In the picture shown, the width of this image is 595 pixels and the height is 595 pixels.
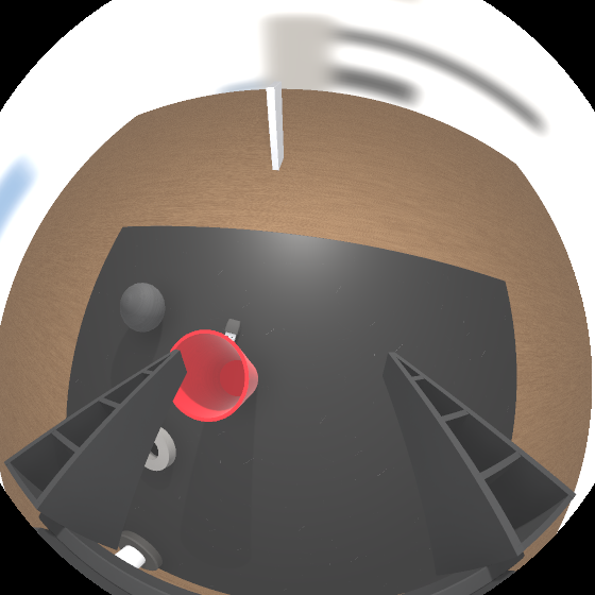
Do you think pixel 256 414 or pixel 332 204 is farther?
pixel 332 204

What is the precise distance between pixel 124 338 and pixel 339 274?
0.342m

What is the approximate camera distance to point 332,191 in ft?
4.961

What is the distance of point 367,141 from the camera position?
1872 millimetres

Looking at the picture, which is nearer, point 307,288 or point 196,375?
point 196,375

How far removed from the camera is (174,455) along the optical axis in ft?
0.659

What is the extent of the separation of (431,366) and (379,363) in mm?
82

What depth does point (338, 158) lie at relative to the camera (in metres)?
1.699

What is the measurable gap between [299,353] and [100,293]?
1.226 feet

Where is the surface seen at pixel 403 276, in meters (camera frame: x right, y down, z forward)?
(0.160, -0.031, 0.303)

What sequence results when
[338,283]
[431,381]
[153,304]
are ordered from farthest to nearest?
[338,283] → [153,304] → [431,381]

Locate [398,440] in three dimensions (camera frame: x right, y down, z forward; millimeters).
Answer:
(130, 183, 217)

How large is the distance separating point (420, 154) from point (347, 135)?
2.862 feet

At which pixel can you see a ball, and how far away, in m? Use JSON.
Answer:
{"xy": [142, 307], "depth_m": 0.219}

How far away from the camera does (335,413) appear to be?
233 millimetres

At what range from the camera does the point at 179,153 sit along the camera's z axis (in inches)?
71.31

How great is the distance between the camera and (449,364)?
0.252 m

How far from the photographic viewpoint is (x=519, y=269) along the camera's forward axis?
1325 millimetres

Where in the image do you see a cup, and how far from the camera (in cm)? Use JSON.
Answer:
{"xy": [213, 376], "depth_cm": 22.7}

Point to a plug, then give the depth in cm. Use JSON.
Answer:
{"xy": [233, 328], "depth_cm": 26.2}
